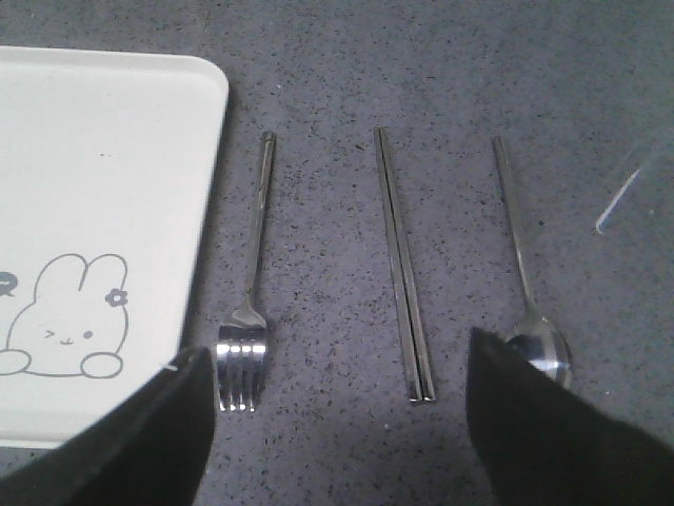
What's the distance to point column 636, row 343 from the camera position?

Close to 28.2 cm.

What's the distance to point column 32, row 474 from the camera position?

Close to 6.9 cm.

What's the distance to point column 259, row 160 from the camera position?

Close to 34.2 cm.

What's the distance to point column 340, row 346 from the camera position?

Close to 27.6 cm.

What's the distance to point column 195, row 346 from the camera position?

Close to 27.3 cm.

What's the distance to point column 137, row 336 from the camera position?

Close to 27.3 cm.

